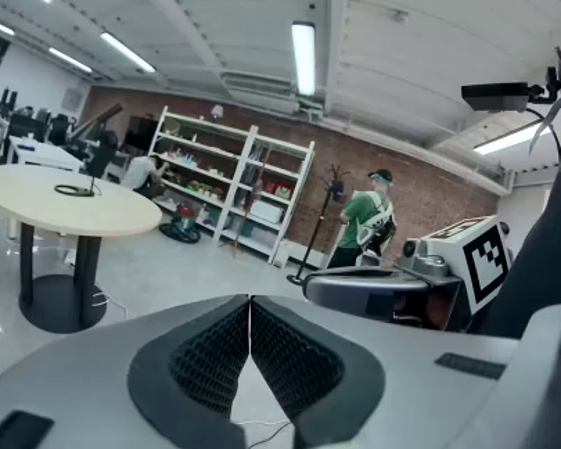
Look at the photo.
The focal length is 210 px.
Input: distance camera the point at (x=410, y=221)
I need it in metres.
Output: approx. 3.568 m
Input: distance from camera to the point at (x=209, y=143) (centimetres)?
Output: approx. 381.2 cm
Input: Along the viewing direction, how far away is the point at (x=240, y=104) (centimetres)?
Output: approx. 369.8 cm
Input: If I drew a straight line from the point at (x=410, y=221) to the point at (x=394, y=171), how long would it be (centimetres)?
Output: approx. 93.4 cm
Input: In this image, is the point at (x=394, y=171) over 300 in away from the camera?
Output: no
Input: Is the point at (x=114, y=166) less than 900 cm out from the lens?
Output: yes
